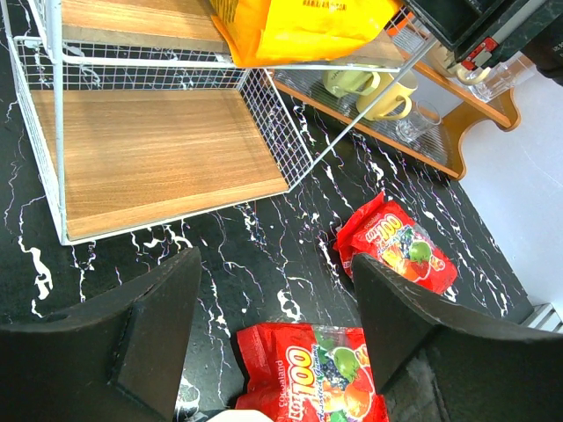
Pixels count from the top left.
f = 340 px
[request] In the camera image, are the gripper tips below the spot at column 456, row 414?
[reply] Nope.
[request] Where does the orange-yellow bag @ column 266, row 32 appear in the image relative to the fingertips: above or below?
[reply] Above.
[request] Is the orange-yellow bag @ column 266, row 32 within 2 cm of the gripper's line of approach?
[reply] Nope.
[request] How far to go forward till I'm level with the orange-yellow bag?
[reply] Approximately 10.9 cm.
